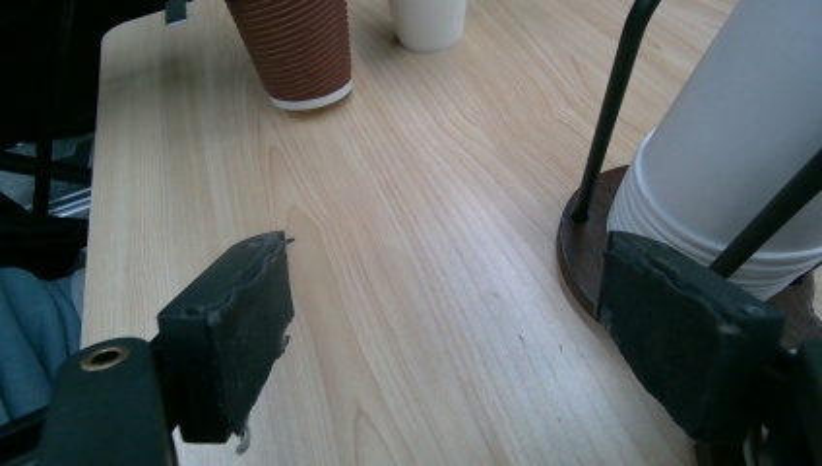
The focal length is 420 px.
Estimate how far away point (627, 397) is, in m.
0.175
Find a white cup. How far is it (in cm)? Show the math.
Position in the image: (429, 20)
Opposite edges: (396, 26), (462, 26)
Size in pixels = 462 - 396 = 66 px
Physical size ≈ 5.1 cm
Depth = focal length × physical size / size in pixels = 420 × 5.1 / 66 = 32.5 cm
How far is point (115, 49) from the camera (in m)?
0.390
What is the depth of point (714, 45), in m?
0.131
